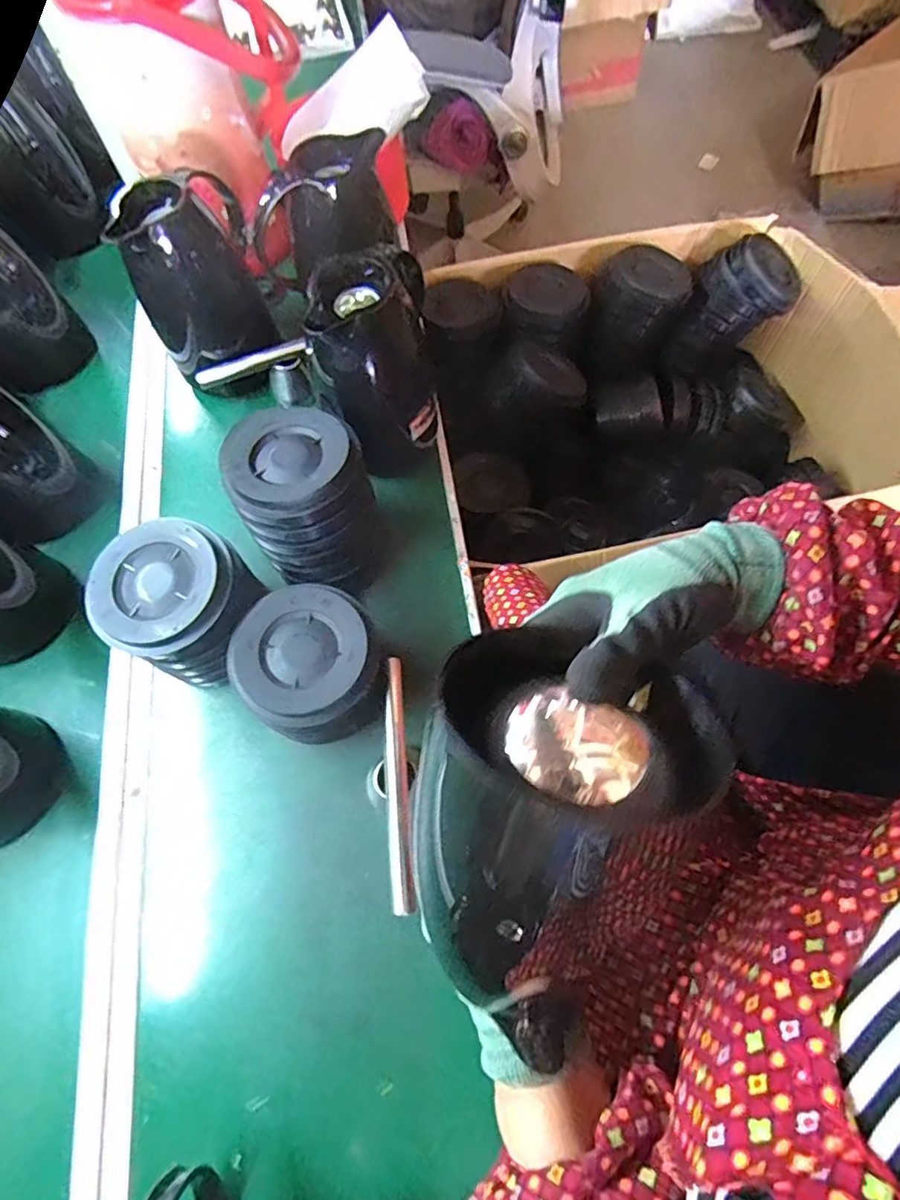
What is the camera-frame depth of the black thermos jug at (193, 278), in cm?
63.6
